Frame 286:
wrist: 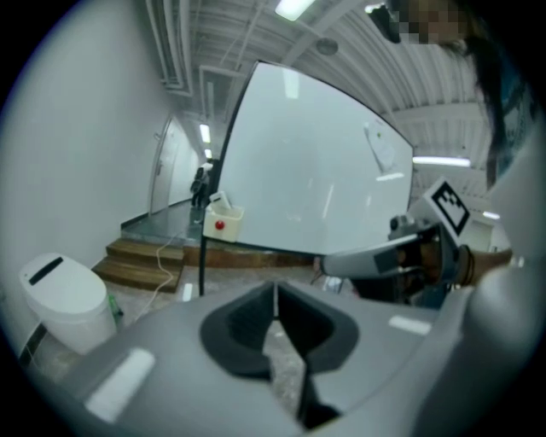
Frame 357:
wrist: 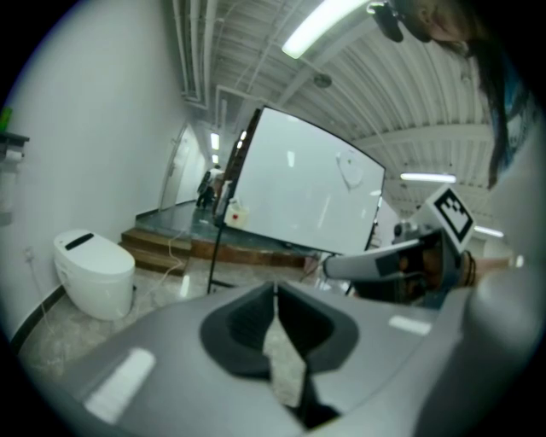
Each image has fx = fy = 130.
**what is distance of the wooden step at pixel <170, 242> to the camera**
Estimated at 1447 millimetres.

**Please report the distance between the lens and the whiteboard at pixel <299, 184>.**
I'd say 838 millimetres.

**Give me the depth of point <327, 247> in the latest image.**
It's roughly 927 millimetres from the lens.

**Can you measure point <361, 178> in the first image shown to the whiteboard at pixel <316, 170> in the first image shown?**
Somewhere around 262 millimetres.

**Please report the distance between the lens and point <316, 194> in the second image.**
I'd estimate 863 millimetres.

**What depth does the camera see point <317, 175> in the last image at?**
Maybe 849 millimetres.

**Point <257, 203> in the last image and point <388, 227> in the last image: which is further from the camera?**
Point <388, 227> in the last image is deeper.

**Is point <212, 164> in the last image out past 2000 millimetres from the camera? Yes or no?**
Yes

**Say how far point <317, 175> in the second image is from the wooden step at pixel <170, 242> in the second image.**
Straight line: 1921 millimetres.

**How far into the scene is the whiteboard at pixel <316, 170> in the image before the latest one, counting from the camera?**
Roughly 518 millimetres.

